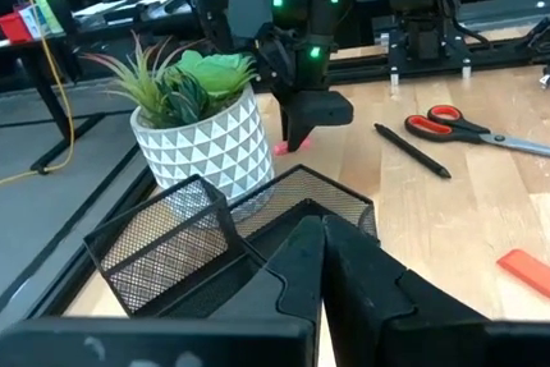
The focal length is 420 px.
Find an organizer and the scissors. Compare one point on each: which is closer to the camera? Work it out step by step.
Organizer: pixel (183, 248), depth ≈ 32.0 cm
Scissors: pixel (441, 127), depth ≈ 50.7 cm
Compare the depths: 32.0 < 50.7
Answer: organizer
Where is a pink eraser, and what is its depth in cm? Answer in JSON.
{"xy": [280, 148], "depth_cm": 56.3}
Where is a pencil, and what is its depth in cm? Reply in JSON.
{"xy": [385, 131], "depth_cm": 53.2}
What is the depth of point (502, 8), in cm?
327.0
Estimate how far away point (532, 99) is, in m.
0.537
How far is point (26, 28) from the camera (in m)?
2.088
